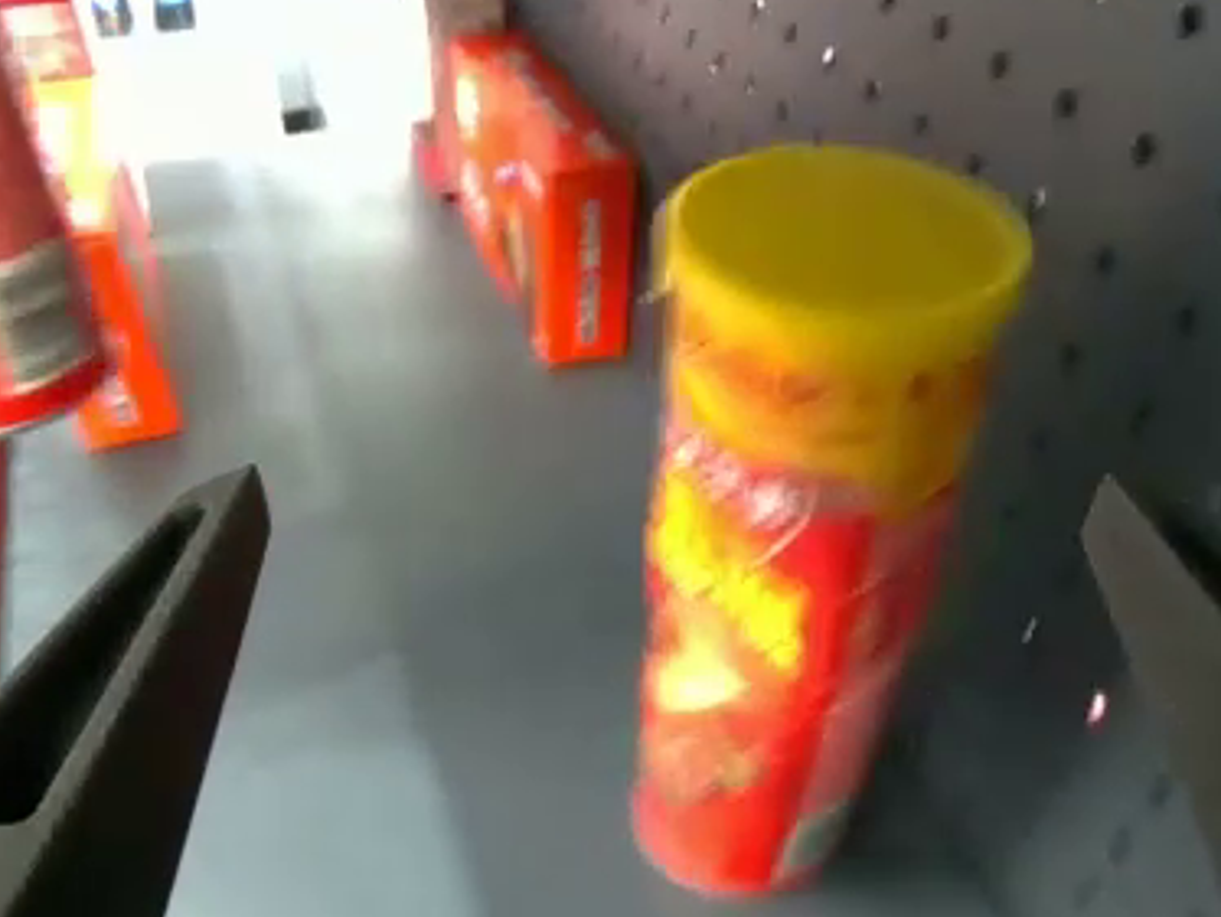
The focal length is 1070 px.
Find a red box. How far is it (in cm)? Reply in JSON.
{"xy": [543, 161], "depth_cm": 46.1}
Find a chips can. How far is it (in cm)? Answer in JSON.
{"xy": [843, 256], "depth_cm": 20.5}
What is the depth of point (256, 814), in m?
0.359
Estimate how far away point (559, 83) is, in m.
0.510
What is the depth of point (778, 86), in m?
0.336
